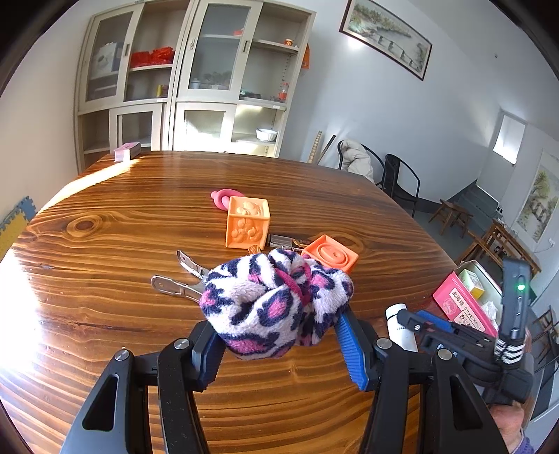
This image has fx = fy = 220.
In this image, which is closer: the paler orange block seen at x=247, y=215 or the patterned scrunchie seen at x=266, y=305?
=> patterned scrunchie
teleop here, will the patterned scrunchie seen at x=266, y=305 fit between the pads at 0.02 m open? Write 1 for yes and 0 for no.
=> 0
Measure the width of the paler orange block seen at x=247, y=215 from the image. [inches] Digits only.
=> 2.1
